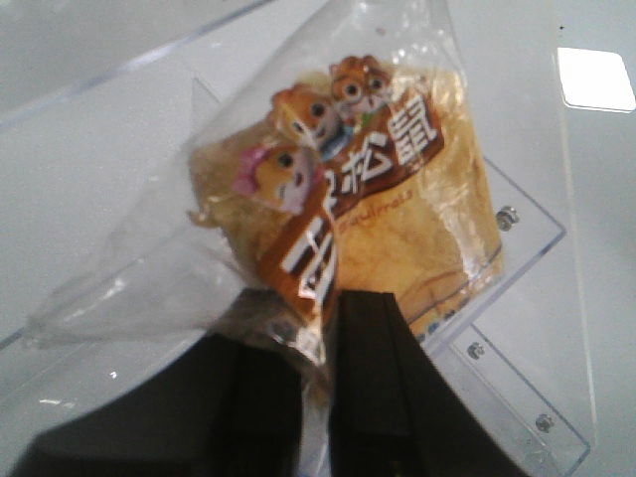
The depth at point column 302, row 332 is 9.2 cm.
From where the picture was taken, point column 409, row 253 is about 13.7 cm away.
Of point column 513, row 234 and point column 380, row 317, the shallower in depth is point column 380, row 317.
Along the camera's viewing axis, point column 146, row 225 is 28.6 cm out.
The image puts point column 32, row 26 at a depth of 35.5 cm.
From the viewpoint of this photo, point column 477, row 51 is 39.2 cm away.
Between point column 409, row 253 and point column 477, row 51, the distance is 30.8 cm.
